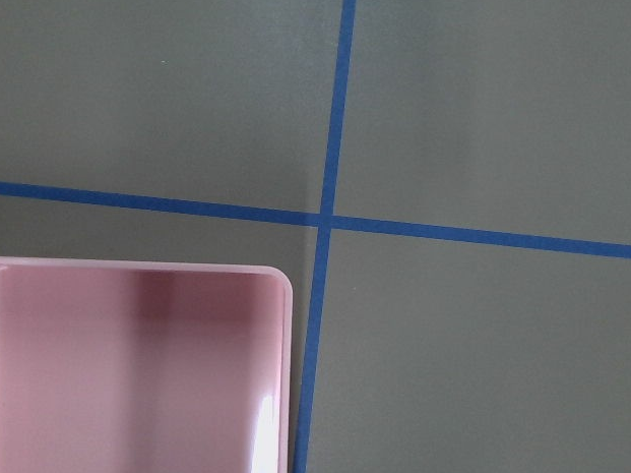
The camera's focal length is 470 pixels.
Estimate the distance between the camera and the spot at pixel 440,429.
0.363 m.
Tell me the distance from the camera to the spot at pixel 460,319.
0.363 m.
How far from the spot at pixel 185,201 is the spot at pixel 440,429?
0.264 m.
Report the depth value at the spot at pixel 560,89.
0.364 m.
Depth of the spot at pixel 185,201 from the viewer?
0.364 m.
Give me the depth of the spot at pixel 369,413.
0.363 m.
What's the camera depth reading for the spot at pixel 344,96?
0.365 m.
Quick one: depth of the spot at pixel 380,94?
0.364 m.
